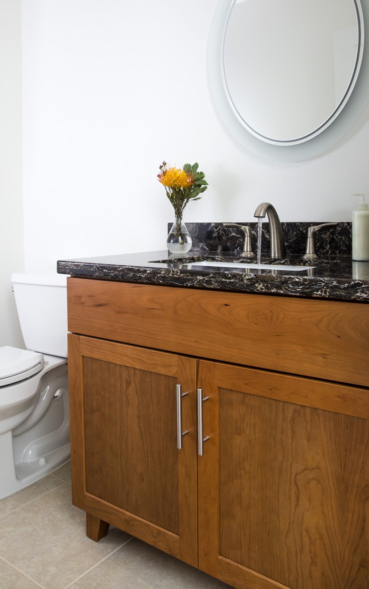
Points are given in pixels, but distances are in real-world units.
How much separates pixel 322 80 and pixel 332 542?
47.0 inches

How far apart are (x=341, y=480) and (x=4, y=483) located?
4.16ft

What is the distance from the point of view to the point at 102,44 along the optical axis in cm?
188

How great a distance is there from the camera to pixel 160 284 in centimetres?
108

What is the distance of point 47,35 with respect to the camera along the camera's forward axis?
2068 millimetres

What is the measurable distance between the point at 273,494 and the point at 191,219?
3.36ft

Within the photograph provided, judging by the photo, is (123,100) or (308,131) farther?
(123,100)

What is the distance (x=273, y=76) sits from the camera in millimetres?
1407

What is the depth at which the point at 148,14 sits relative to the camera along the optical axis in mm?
1718

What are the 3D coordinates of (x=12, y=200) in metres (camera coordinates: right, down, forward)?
(-0.85, -0.47, 2.22)

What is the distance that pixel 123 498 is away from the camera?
1.25m

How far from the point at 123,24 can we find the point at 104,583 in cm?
195

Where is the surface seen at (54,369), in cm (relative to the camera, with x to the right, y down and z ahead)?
(-54, 31, 188)

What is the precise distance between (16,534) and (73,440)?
39cm

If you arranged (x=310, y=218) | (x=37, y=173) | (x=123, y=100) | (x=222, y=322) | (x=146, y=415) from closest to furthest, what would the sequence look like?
1. (x=222, y=322)
2. (x=146, y=415)
3. (x=310, y=218)
4. (x=123, y=100)
5. (x=37, y=173)

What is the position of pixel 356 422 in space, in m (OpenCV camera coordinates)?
(0.32, 0.24, 0.83)

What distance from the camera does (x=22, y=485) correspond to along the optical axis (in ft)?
5.53

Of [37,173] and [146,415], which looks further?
[37,173]

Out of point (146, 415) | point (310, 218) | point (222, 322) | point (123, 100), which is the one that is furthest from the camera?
point (123, 100)

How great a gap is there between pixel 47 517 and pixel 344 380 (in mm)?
1174

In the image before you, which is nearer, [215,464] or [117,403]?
[215,464]

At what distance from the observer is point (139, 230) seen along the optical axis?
1.85 m

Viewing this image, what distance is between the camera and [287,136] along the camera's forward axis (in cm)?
140
